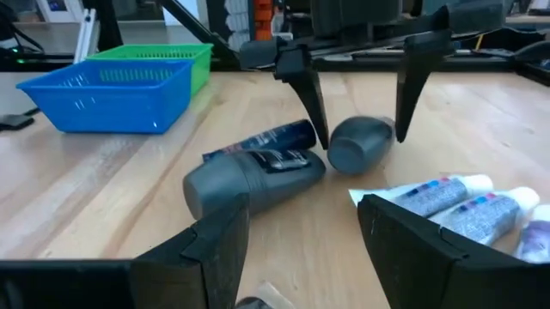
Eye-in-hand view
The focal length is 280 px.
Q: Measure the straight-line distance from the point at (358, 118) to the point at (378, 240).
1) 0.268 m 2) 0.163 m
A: 2) 0.163 m
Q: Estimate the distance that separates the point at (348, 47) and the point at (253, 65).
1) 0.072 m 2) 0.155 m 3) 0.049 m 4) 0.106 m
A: 1) 0.072 m
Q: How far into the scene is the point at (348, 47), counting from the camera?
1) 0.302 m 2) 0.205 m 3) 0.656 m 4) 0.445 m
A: 2) 0.205 m
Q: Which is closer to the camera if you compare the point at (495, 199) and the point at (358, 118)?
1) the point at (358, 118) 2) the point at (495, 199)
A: 2) the point at (495, 199)
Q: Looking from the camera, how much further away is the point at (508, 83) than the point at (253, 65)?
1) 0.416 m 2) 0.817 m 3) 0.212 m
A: 3) 0.212 m
